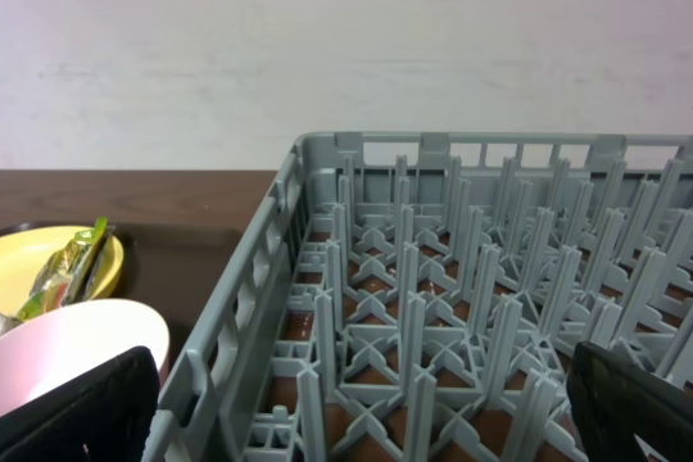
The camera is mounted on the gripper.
what's the side-to-side gap from the fingers to the grey rack located at <427, 271> -> right by 2.6 in
find the forward offset of the white-pink bowl located at <82, 334> from the fingertips along the gripper's pointing direction -> 6.3 in
Q: lateral offset of the white-pink bowl located at <82, 334> from the end effector's fingertips. -> left by 7.6 in
How far does the hand have to reach forward to get level with the grey rack located at <427, 271>? -> 10.3 in
